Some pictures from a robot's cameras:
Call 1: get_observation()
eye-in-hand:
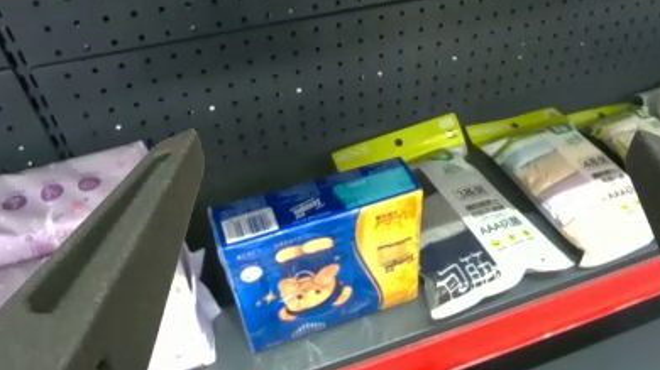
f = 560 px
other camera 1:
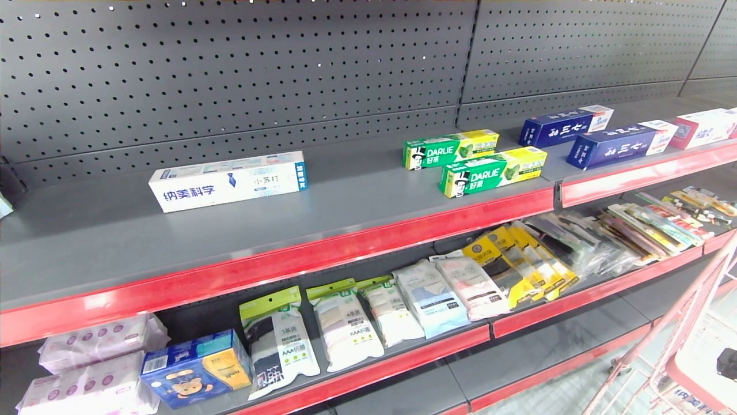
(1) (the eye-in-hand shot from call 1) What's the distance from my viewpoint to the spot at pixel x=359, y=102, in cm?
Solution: 63.7 cm, roughly.
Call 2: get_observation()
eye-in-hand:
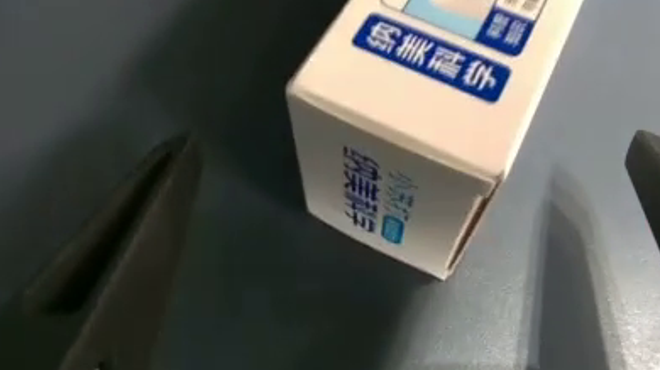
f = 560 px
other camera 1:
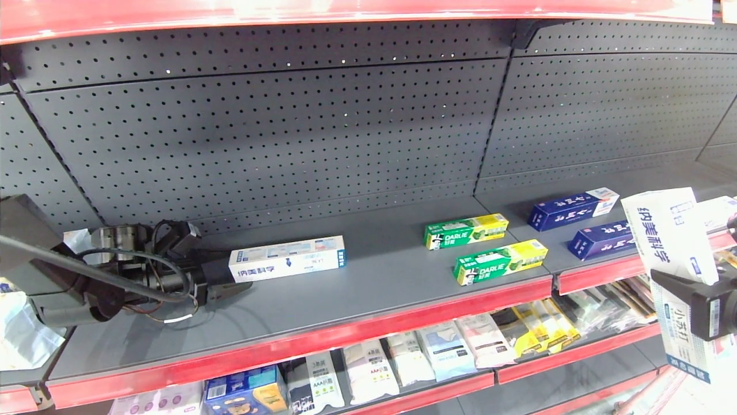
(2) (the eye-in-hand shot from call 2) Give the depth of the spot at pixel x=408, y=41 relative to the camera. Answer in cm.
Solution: Somewhere near 10.1 cm.
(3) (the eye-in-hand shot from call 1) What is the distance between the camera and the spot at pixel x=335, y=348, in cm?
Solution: I'd estimate 49.8 cm.
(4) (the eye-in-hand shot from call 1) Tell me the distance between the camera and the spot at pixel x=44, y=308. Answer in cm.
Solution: Looks like 8.6 cm.
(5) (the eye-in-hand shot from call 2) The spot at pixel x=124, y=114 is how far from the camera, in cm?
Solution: Looks like 18.1 cm.
